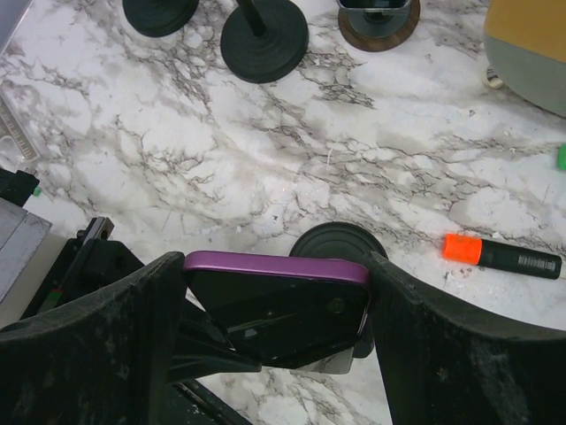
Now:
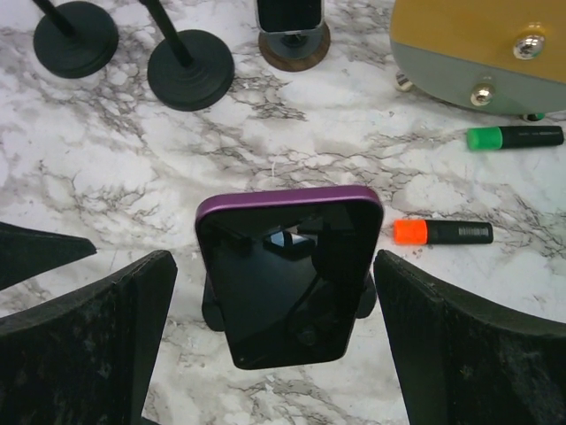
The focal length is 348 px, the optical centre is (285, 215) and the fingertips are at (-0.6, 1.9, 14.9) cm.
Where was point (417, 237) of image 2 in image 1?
[469, 256]
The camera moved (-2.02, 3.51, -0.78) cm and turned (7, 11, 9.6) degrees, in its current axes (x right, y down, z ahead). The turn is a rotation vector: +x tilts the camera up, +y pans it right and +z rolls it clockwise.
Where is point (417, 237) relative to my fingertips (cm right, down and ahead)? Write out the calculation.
In image 1: (469, 256)
Lens distortion: small
With the camera's turn undone = (469, 256) rotated by (-7, -11, -9.6) degrees = (400, 271)
Parallax in y = 271 − 237 = 34 px
Pixels from centre = 271 − 215 = 56 px
Depth = (focal length × move down − pixels from centre × move ahead) ÷ parallax = (348 × 3.51 − 56 × (-0.78)) ÷ 34 = (1221.48 − (-43.68)) ÷ 34 = 1265.16 ÷ 34 = 37.2 cm
Right of the camera = (x − centre x) × depth ÷ focal length = (417 − 285) × 37.2 ÷ 348 = 14.1 cm
Down from the camera = (y − centre y) × depth ÷ focal length = (237 − 215) × 37.2 ÷ 348 = 2.4 cm
From the fingertips = (right, down, depth) − fingertips = (14.1, 2.4, 37.2) − (-0.6, 1.9, 14.9) = (14.7, 0.5, 22.3) cm
Between the fingers? no
